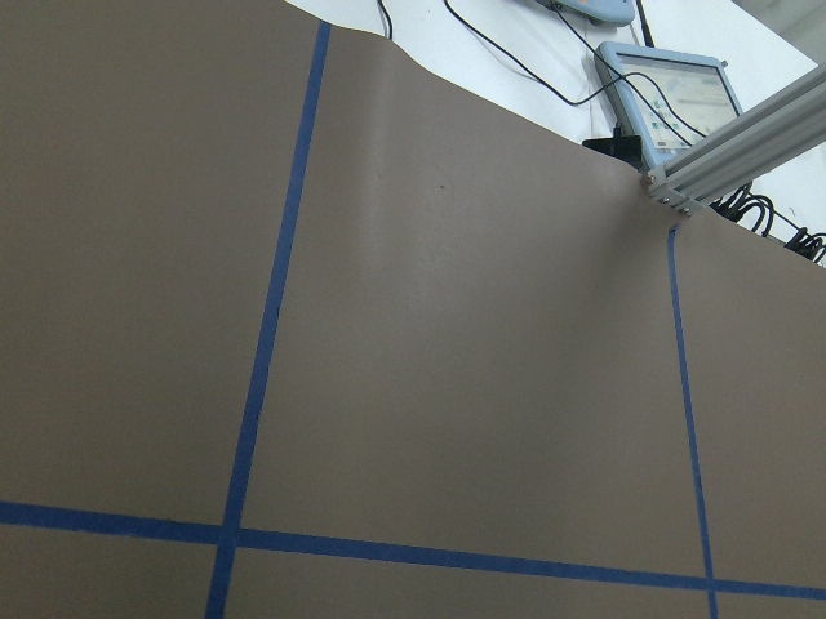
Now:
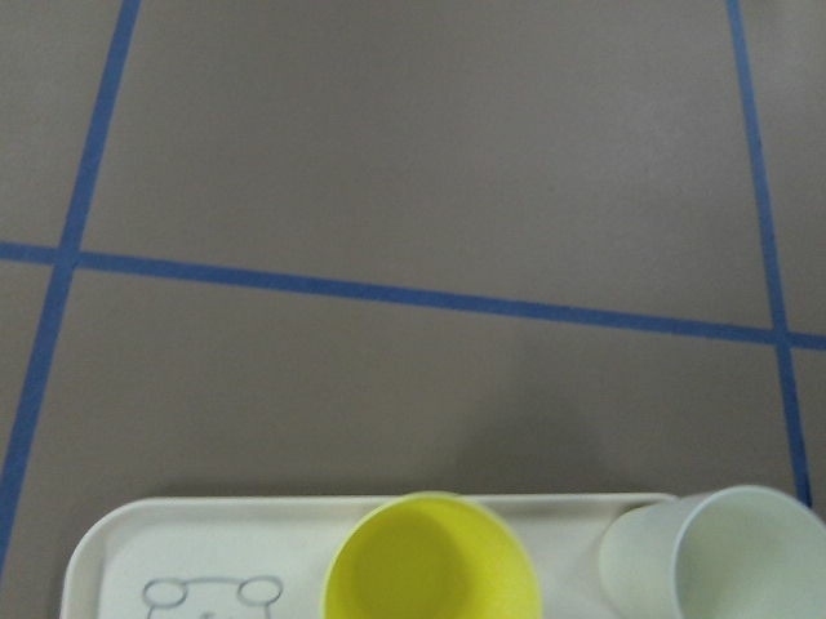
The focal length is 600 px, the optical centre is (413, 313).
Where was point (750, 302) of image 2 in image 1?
[201, 493]
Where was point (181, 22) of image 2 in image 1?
out of view
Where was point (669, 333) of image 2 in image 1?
[78, 531]
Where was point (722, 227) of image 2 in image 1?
[194, 404]
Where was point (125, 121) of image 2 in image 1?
out of view
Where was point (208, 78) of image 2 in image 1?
out of view
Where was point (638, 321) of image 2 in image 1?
[39, 516]
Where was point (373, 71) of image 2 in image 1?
out of view
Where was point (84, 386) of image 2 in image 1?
out of view
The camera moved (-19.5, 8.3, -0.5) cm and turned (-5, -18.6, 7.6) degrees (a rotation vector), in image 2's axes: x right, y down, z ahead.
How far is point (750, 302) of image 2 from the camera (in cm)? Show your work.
Same point in image 1: (201, 493)
Lens distortion: small
Without the rotation = (201, 493) rotated by (5, 18.6, -7.6) degrees = (426, 441)
Shift in x = 426 - 750 = -324 px
Pixels from centre = 426 - 413 = 13 px
Depth = (focal length · move right - pixels from centre · move ahead) / shift = (600 · (-19.5) - 13 · (-0.5)) / (-324) = (-11700 - (-6.5)) / (-324) = -11693.5 / (-324) = 36.1 cm
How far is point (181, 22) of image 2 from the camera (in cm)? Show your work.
Same point in image 1: out of view, so can't triangulate
Depth by eye ≈ 35.5 cm
